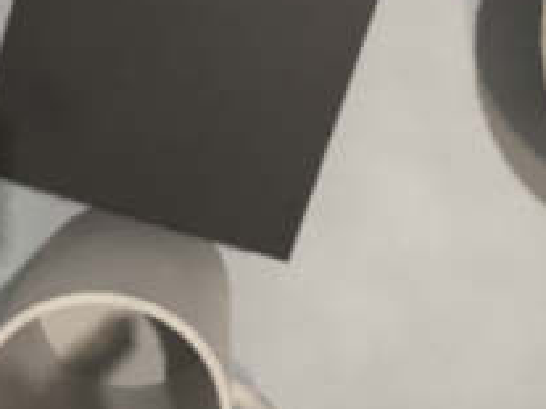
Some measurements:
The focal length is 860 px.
In this picture, how far from the camera is pixel (447, 217)?
Answer: 326mm
distance camera the mug at pixel (120, 383)
Answer: 335mm
From the camera's viewpoint, is pixel (499, 51) closer in than pixel (204, 9)? (Y/N)
Answer: N
From where this photo was taken, how far away is pixel (407, 62)?
Answer: 307mm
